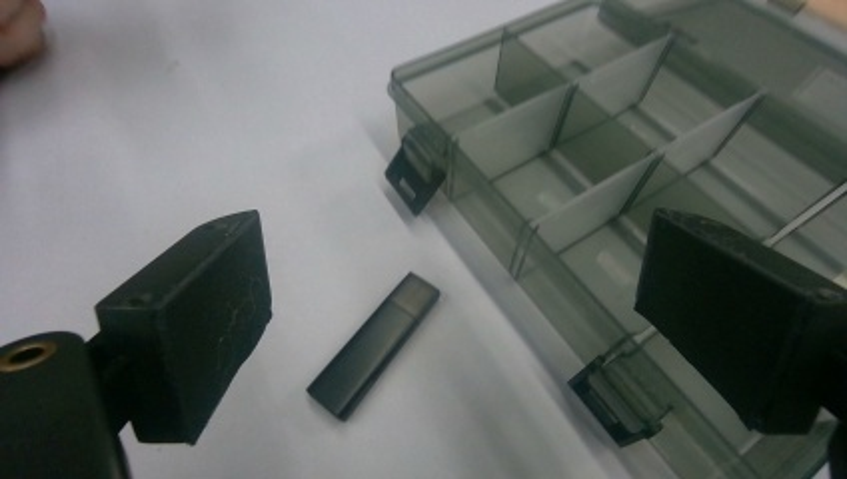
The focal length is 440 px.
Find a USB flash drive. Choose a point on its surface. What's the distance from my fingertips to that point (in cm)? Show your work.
Where the fingertips would meet: pixel (456, 272), depth ≈ 11.2 cm
USB flash drive: pixel (374, 346), depth ≈ 16.0 cm
Forward = object depth - fingertip depth = 16.0 - 11.2 = 4.8 cm
Right of the fingertips ≈ -2.6 cm
Down from the fingertips ≈ 3.1 cm
Distance = sqrt(forward^2 + right^2 + down^2) = sqrt(4.8^2 + (-2.6)^2 + 3.1^2) = 6.3 cm
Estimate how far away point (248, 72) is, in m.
0.256
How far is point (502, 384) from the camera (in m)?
0.160
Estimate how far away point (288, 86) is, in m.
0.249
